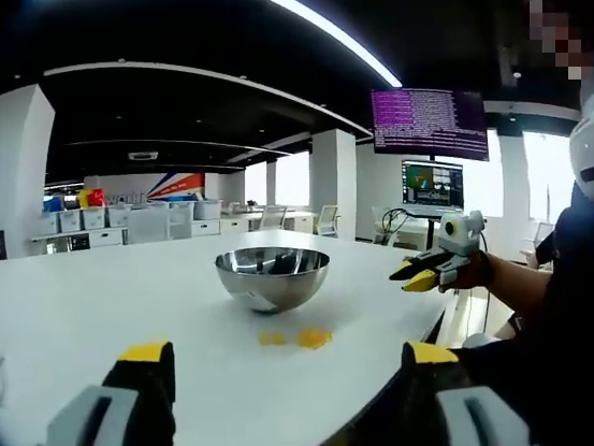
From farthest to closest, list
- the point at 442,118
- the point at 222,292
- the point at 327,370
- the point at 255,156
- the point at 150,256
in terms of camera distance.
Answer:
1. the point at 255,156
2. the point at 442,118
3. the point at 150,256
4. the point at 222,292
5. the point at 327,370

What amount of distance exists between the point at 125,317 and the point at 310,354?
318 millimetres

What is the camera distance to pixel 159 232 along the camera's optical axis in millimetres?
1399

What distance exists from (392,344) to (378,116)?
1.055 meters

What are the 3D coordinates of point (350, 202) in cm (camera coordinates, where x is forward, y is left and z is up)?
(496.8, -119.8, 46.2)

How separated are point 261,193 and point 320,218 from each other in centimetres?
264.3

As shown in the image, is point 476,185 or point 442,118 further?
point 476,185

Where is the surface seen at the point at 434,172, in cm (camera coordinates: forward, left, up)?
(96.9, -68.8, 26.2)

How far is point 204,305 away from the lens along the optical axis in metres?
0.376

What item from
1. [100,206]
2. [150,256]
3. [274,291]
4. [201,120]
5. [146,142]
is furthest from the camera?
[146,142]

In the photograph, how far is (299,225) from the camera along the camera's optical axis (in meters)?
3.584

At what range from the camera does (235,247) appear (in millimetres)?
936

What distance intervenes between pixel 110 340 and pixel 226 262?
0.813 ft

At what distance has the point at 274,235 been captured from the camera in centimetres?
126.6

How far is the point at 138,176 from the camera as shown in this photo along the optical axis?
19.031ft

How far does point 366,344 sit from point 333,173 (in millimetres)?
4682

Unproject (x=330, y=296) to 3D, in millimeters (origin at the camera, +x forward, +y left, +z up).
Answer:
(442, -69, -148)

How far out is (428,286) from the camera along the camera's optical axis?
30.0cm

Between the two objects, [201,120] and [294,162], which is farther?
[294,162]

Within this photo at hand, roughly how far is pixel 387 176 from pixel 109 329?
17.124 ft

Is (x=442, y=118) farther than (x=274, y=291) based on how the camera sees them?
Yes

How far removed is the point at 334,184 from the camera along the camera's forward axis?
4.730 m

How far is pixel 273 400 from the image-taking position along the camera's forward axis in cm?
16.9
